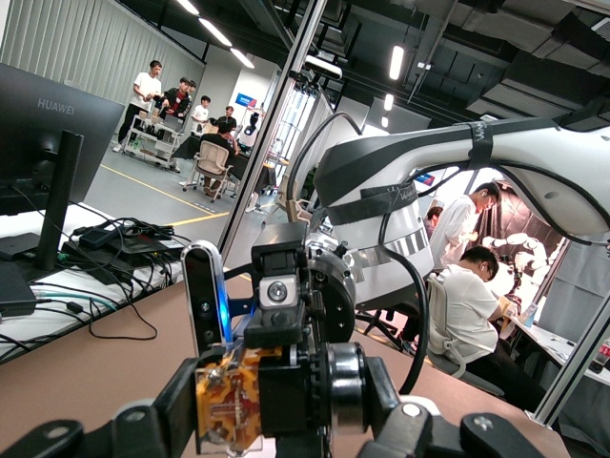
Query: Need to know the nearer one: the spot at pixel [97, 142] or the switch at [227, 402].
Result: switch at [227, 402]
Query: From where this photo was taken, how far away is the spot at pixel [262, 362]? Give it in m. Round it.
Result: 0.14
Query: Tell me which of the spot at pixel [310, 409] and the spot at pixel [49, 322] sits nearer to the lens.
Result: spot at pixel [310, 409]
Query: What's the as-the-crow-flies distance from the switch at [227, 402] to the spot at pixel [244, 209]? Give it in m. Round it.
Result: 1.14
